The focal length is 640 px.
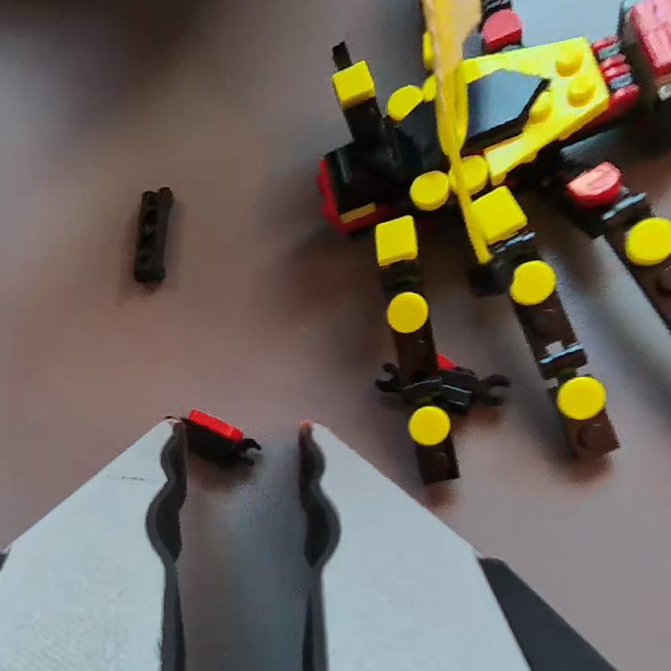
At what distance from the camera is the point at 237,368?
17.0 centimetres

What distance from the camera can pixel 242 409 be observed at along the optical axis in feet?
0.54

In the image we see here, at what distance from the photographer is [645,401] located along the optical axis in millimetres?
141

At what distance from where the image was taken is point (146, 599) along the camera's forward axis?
7.7 cm

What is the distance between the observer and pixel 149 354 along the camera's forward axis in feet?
0.59

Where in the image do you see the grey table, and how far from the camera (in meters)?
[60, 57], 0.245 meters

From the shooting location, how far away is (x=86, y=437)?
17.3 centimetres
